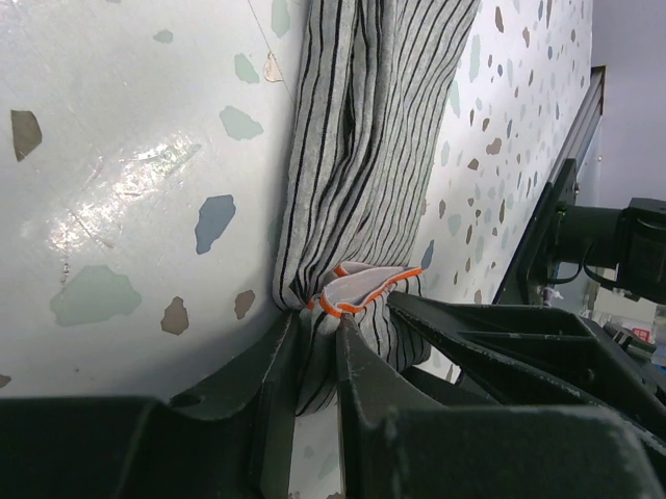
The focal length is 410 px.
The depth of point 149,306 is 0.11 metres.
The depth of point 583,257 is 0.41 metres.
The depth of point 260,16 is 0.12 metres.
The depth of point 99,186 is 0.09 metres.
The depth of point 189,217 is 0.11 metres.
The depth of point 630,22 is 0.51 metres.
